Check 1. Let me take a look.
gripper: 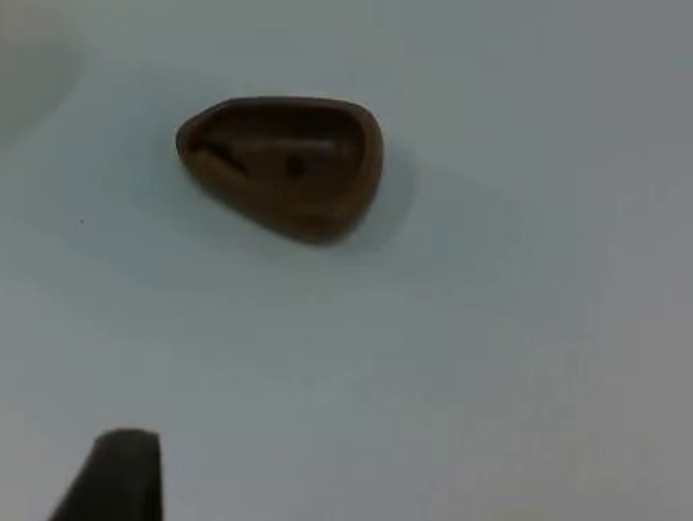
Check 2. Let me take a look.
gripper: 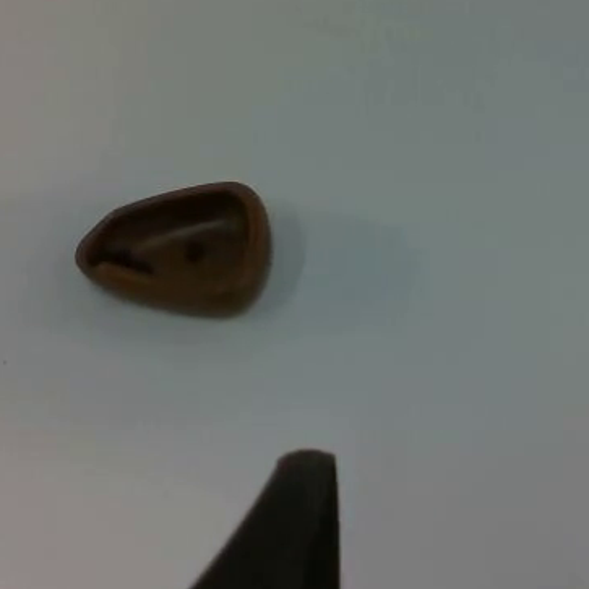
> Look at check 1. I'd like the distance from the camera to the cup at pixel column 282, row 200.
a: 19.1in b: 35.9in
a
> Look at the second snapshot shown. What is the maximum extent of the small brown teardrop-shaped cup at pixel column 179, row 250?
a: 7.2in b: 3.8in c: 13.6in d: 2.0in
b
